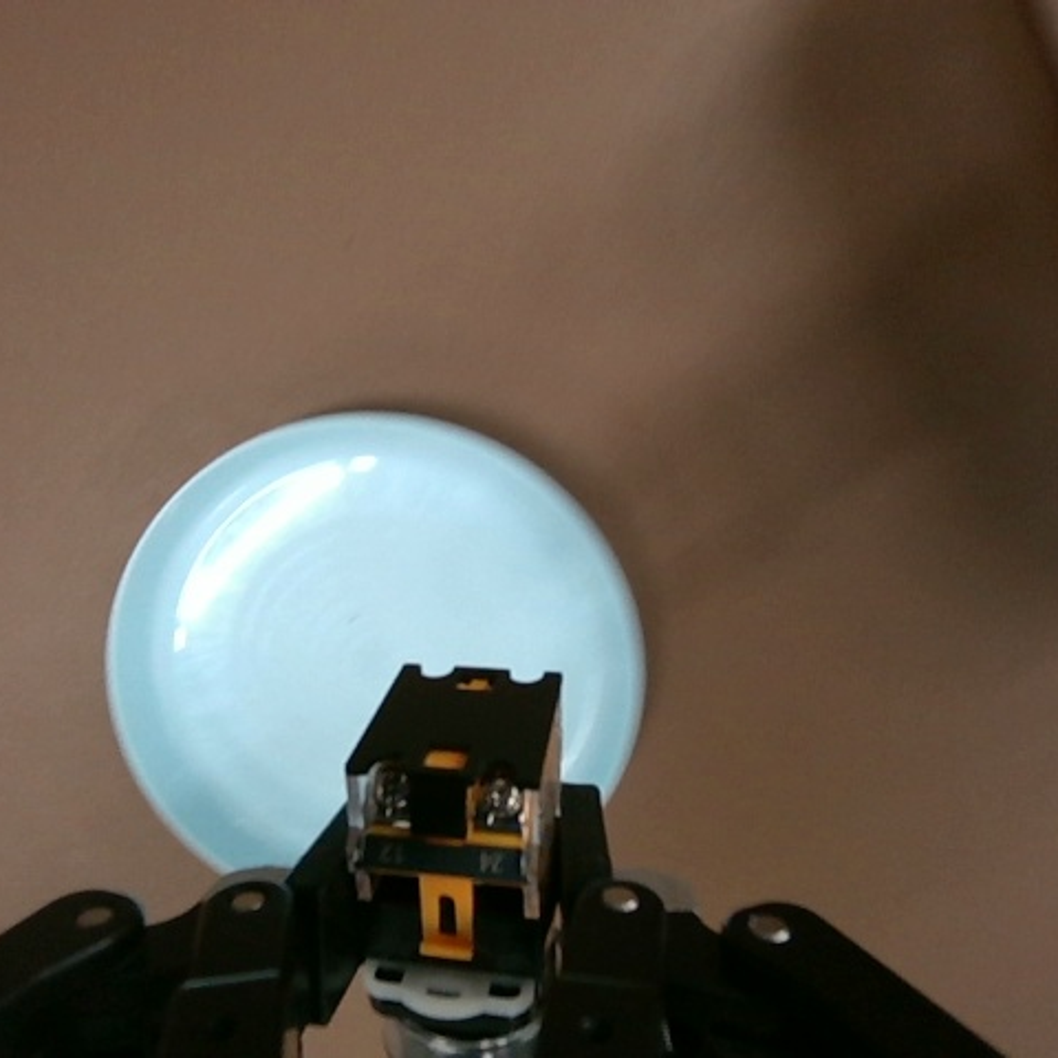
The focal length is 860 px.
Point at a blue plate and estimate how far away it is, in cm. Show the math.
Location: (362, 594)
Edge pixels: (107, 683), (623, 576)
Apparent span = sqrt((623 - 107)^2 + (683 - 576)^2) = 527 px
Actual span ≈ 18.5 cm
Depth = focal length * actual span / apparent span = 860 * 18.5 / 527 = 30.2 cm
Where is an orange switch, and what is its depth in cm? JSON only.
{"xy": [452, 801], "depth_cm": 12.1}
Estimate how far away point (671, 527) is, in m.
0.307
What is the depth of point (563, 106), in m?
0.279
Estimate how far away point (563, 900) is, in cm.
12.7
